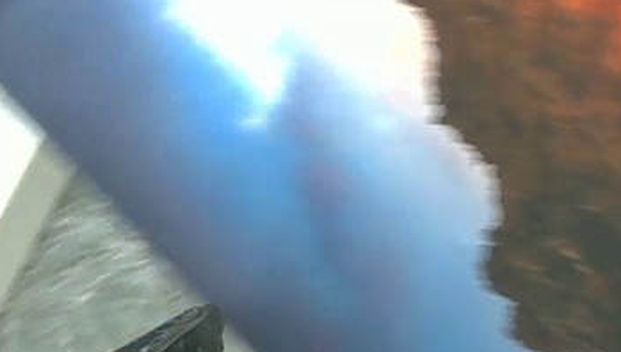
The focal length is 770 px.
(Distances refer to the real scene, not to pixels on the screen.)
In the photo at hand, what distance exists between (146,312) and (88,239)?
3.1cm

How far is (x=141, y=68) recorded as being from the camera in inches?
6.52

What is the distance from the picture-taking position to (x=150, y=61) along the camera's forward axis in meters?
0.166

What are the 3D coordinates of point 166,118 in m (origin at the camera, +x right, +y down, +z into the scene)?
(-0.028, -0.011, 0.165)

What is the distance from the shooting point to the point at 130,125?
0.163 metres

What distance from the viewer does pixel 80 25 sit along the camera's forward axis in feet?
0.539

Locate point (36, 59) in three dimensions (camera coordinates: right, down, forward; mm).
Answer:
(-51, -22, 161)

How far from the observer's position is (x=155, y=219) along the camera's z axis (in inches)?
6.50

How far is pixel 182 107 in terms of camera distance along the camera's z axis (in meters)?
0.166

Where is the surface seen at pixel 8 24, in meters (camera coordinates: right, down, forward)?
(-0.056, -0.029, 0.162)

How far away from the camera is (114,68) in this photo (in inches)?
6.47

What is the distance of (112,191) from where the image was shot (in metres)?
0.164

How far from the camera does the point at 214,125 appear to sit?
167mm
